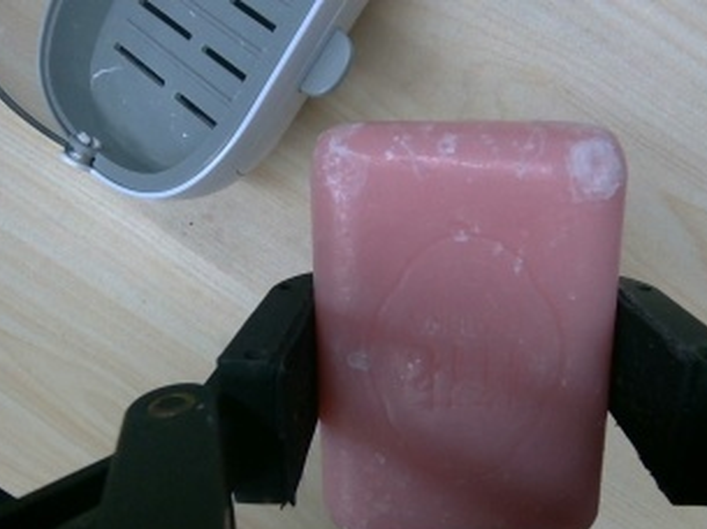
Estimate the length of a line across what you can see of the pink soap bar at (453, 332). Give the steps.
Real size ≈ 4.7 cm
Opposite edges: (318, 332), (610, 332)
Apparent size = 610 − 318 = 292 px
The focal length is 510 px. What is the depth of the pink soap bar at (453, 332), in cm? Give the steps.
Depth = focal length × real size / apparent size = 510 × 4.7 / 292 = 8.2 cm
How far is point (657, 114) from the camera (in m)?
0.17
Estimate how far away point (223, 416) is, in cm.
6.9
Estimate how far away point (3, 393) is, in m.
0.22
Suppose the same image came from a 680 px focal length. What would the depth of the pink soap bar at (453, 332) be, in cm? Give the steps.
Depth = focal length × real size / apparent size = 680 × 4.7 / 292 = 10.9 cm
